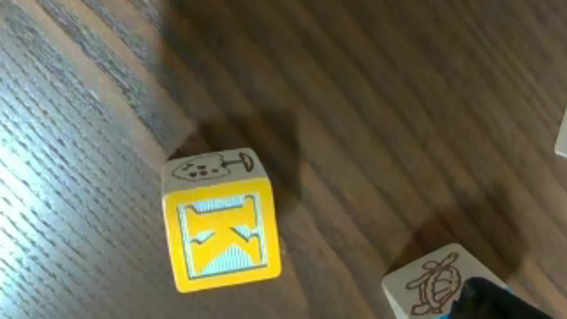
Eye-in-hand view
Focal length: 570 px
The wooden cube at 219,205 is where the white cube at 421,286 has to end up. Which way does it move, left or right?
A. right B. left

B

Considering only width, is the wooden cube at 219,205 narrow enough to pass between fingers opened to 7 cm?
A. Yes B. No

A

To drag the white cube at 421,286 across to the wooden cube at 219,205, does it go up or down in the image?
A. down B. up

B

